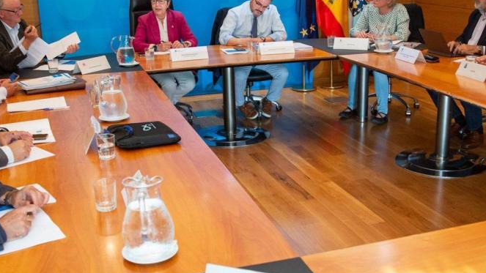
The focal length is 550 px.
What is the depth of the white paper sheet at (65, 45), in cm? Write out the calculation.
Edge pixels: (45, 55), (79, 38)
Real span ≈ 25.7 cm
Span in the image = sqrt((79 - 45)^2 + (55 - 38)^2) = 38 px
Depth = focal length * real span / span in the image = 550 * 25.7 / 38 = 372.0 cm
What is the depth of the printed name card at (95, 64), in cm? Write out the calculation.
Edge pixels: (77, 68), (108, 61)
Real span ≈ 22.4 cm
Span in the image = sqrt((108 - 77)^2 + (68 - 61)^2) = 32 px
Depth = focal length * real span / span in the image = 550 * 22.4 / 32 = 385.0 cm
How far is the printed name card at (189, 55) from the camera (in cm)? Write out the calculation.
Edge pixels: (169, 55), (208, 52)
Real span ≈ 28.9 cm
Span in the image = sqrt((208 - 169)^2 + (55 - 52)^2) = 39 px
Depth = focal length * real span / span in the image = 550 * 28.9 / 39 = 407.6 cm
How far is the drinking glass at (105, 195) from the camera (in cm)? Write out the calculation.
Edge pixels: (105, 177), (106, 212)
Real span ≈ 10.4 cm
Span in the image = sqrt((106 - 105)^2 + (212 - 177)^2) = 35 px
Depth = focal length * real span / span in the image = 550 * 10.4 / 35 = 163.4 cm
